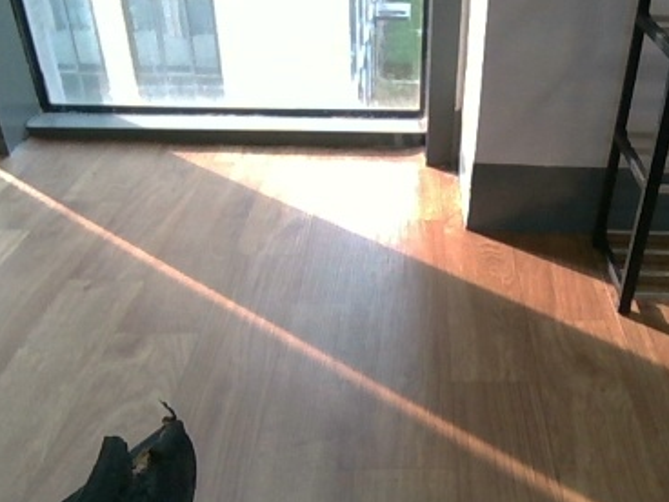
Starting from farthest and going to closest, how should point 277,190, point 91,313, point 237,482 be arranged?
1. point 277,190
2. point 91,313
3. point 237,482

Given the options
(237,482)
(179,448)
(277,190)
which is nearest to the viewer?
(179,448)

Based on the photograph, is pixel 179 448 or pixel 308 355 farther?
pixel 308 355

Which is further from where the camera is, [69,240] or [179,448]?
[69,240]

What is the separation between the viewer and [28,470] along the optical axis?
772mm

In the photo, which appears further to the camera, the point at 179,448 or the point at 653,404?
the point at 653,404

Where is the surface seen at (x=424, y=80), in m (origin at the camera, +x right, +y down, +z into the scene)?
(0.194, -0.360, 1.555)

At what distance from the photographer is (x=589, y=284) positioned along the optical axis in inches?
40.48

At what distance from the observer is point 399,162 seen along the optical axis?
1460 millimetres

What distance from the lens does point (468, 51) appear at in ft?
4.03

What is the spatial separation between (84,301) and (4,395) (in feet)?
0.66

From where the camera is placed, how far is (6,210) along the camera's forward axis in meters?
1.33

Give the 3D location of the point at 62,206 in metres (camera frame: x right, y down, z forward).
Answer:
(-0.471, -0.076, 1.333)

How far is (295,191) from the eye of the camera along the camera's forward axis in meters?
1.35

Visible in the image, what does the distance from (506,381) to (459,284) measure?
23.0 centimetres

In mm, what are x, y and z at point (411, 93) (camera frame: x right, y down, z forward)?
(170, -339, 1584)

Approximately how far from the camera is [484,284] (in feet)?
3.42

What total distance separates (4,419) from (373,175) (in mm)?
794

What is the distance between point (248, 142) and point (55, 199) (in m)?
0.41

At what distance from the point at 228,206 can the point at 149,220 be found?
0.13m

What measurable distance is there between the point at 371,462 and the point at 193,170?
2.865 ft

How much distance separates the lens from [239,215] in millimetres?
1276

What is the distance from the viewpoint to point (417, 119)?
1.58 metres
